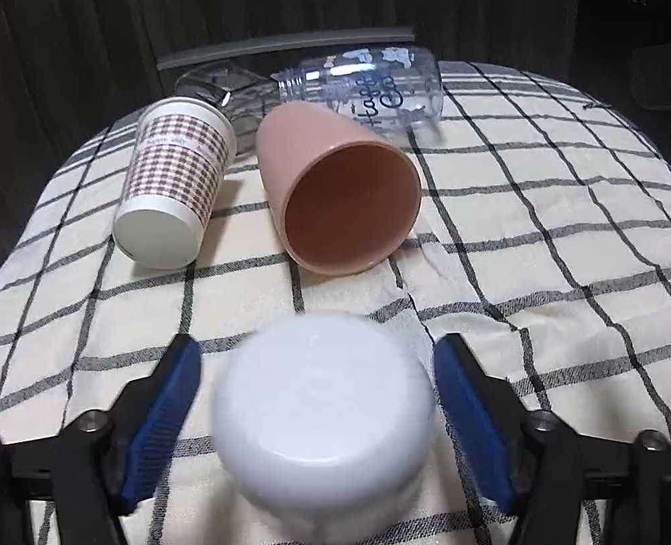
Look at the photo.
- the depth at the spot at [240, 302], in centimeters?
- 20.7 cm
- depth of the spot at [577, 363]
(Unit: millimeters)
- 165 mm
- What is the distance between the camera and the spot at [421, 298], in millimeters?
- 200 mm
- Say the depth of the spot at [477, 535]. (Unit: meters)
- 0.119 m
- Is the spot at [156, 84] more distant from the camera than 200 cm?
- no
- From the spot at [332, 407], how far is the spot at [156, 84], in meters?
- 0.947 m
